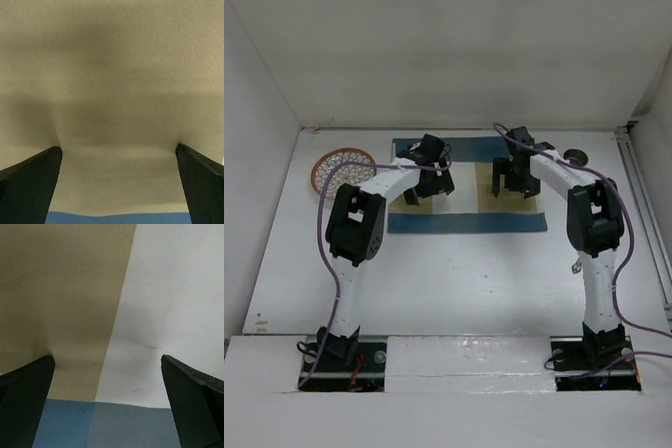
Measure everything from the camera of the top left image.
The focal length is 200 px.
How far ahead of your fingertips is the tan cloth near (115, 76), counting only the way the gripper faces, in m? Leave out the unit.
0.028
